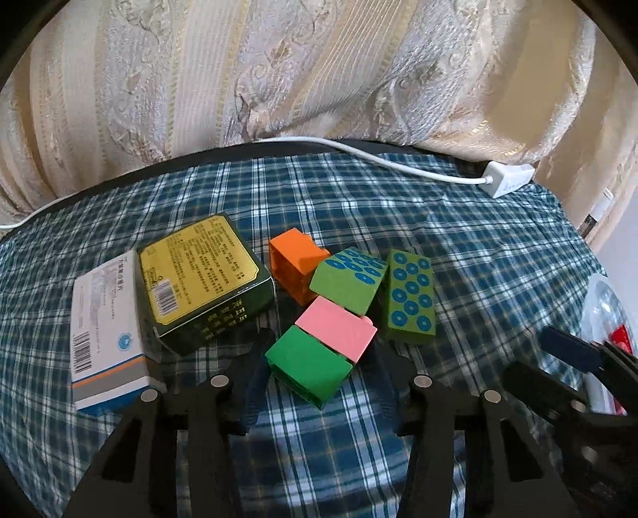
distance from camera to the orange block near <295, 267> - 12.7 cm
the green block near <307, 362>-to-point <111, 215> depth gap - 9.5 cm
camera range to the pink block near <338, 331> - 10.3 cm
